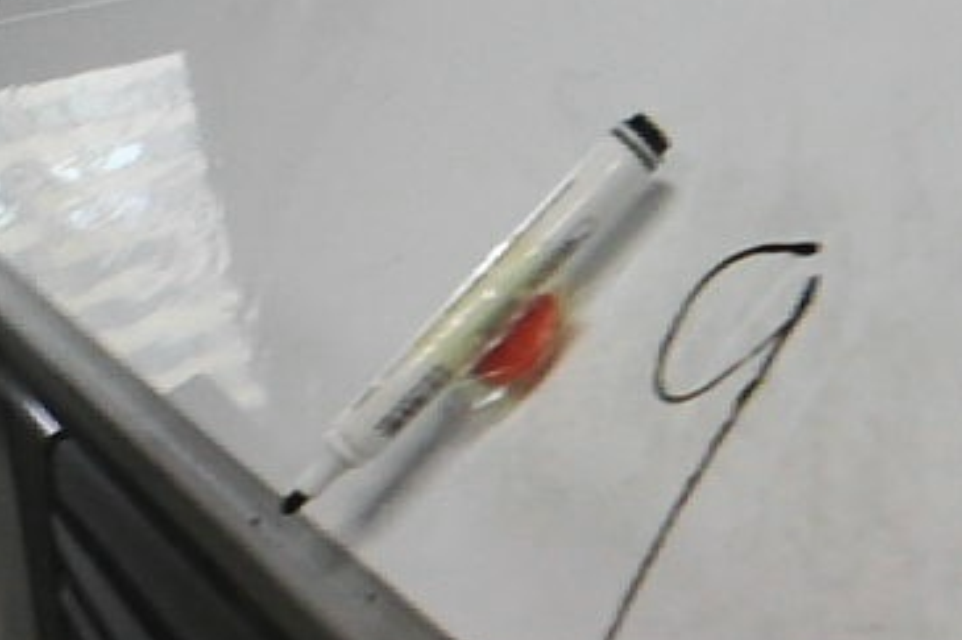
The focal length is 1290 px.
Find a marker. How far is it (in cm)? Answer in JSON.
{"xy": [607, 183], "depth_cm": 33.5}
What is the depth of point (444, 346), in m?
0.336
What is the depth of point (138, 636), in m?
0.587
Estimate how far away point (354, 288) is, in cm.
41.2
